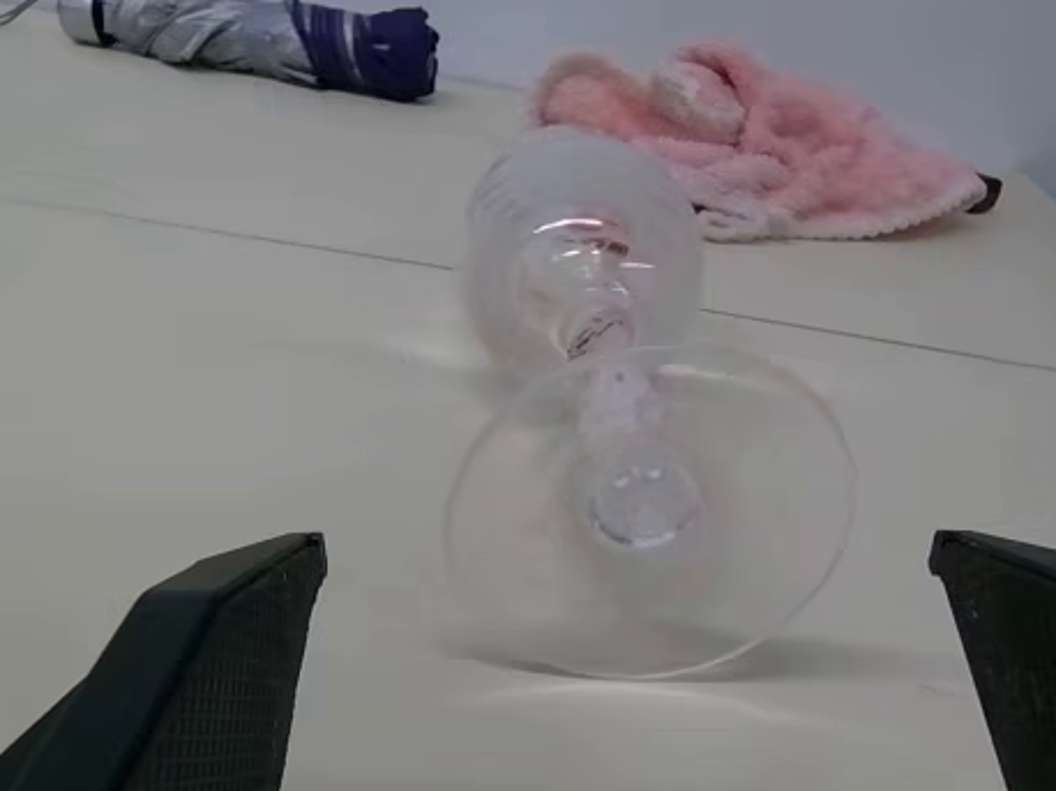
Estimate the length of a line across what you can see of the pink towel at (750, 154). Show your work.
Physical size ≈ 21.0 cm
Edges: (549, 67), (911, 225)
Apparent size = √((911 − 549)² + (225 − 67)²) = 395 px
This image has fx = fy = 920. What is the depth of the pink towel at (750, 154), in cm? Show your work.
Distance = focal length × physical size ÷ apparent size = 920 × 21.0 ÷ 395 = 48.9 cm
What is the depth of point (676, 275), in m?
0.255
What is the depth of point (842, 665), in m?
0.183
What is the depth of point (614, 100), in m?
0.491
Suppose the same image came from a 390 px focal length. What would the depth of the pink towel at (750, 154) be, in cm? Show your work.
Distance = focal length × physical size ÷ apparent size = 390 × 21.0 ÷ 395 = 20.7 cm
